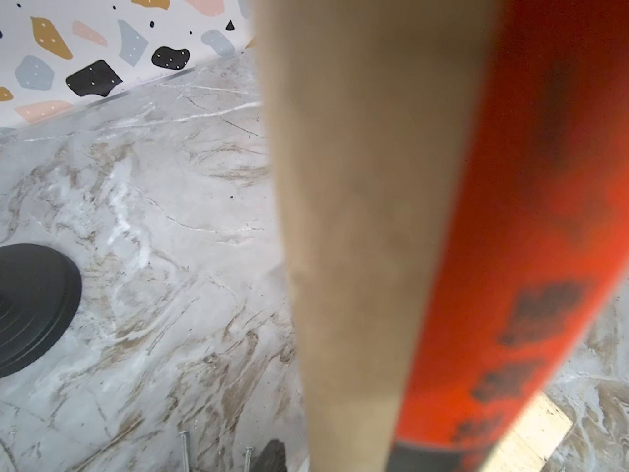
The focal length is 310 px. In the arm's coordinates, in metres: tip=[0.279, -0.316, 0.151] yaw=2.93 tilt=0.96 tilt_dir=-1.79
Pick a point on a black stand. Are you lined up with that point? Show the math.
Black stand: at (3, 307)
Spot straight below the gripper: (343, 455)
Error right in the picture ≈ -0.276 m
Error up in the picture ≈ 0.101 m
Picture right, in the arm's axes = (cos(yaw), sin(yaw)) = (cos(2.93), sin(2.93)) = (-0.978, 0.210)
Picture up, in the arm's axes = (-sin(yaw), cos(yaw)) = (-0.210, -0.978)
Move = error right * picture right + error up * picture up = -0.276 * (-0.978, 0.210) + 0.101 * (-0.210, -0.978) = (0.249, -0.157) m
New position = tip + move = (0.279, -0.316) + (0.249, -0.157) = (0.528, -0.473) m
Distance to move = sqrt(0.249^2 + (-0.157)^2) = 0.294 m
Lined up (within 0.02 m)? 0.294 >= 0.02, so no
